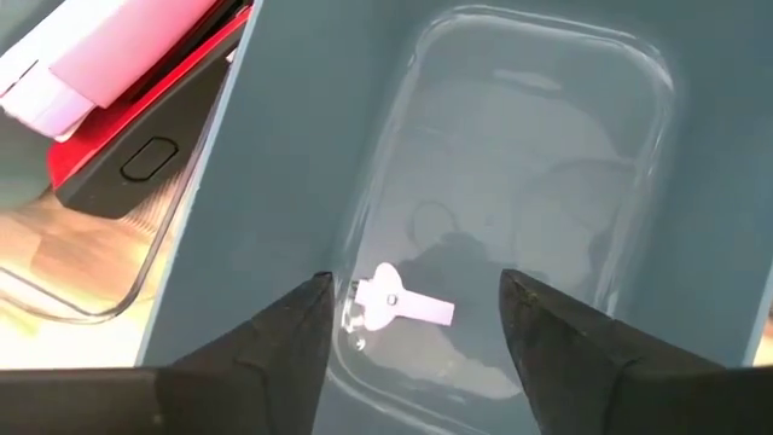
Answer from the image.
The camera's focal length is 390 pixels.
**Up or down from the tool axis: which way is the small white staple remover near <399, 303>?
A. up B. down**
B

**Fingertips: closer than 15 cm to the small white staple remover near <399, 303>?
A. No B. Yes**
B

